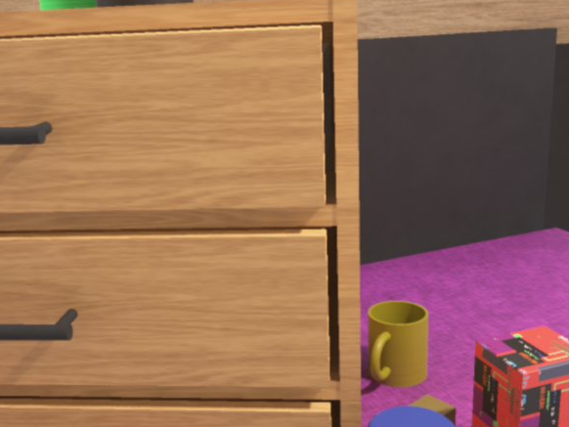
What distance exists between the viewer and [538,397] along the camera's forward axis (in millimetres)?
544

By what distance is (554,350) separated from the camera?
567mm

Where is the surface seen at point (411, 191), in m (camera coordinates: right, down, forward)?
(0.220, -0.039, 1.204)

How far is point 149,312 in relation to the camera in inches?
18.89

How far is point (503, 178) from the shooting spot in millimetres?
1278

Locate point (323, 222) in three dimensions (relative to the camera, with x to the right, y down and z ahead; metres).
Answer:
(0.026, 0.006, 0.464)

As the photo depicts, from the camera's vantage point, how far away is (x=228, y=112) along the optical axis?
437 mm

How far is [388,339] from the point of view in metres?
0.748

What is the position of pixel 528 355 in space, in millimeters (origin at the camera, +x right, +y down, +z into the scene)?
(198, 115, 561)

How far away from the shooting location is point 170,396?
511 millimetres

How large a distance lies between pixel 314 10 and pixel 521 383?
0.325 m

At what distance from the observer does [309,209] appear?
462 millimetres

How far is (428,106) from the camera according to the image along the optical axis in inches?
46.32
